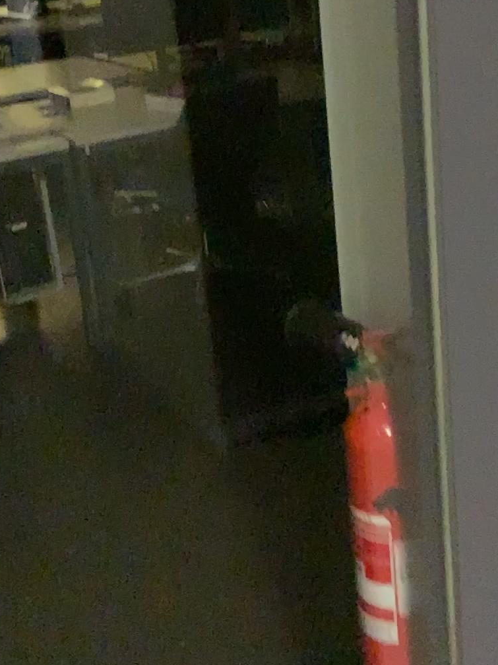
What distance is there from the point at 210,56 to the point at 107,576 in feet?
8.01

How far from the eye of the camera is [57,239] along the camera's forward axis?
375 centimetres

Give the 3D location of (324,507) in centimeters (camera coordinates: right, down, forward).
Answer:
(19, 43, 268)

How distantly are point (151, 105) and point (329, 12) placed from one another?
2.65 meters

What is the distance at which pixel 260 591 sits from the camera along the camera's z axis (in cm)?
240

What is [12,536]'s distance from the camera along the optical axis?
271 centimetres

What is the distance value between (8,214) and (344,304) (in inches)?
97.0

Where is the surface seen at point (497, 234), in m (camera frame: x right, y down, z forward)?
(0.25, -0.10, 1.05)

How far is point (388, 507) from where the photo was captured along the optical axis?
133 cm

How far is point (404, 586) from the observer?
4.48ft

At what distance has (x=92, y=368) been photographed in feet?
11.8

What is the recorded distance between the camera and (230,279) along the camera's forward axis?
413cm

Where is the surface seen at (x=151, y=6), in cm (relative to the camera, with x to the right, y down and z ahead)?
(-39, -128, 408)

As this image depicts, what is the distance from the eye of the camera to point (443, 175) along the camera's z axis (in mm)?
1008

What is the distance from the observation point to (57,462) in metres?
3.04
